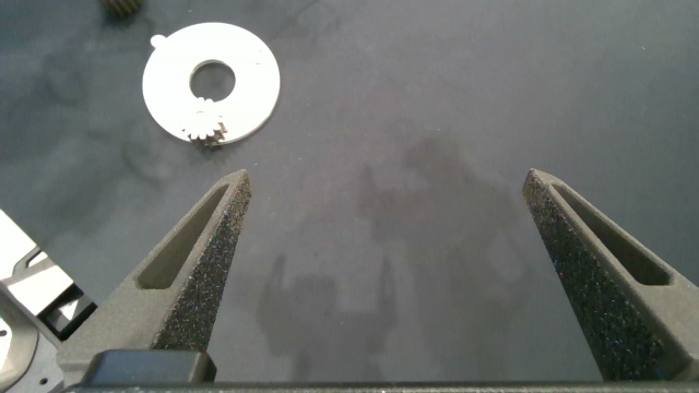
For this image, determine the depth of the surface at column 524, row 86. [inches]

about 16.2 in

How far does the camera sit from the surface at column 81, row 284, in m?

about 0.330 m

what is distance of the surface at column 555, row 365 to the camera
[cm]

about 35.2 cm

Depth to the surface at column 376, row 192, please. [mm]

about 371 mm

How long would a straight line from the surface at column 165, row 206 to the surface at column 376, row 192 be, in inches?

about 8.3 in

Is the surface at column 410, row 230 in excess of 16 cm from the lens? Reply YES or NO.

YES

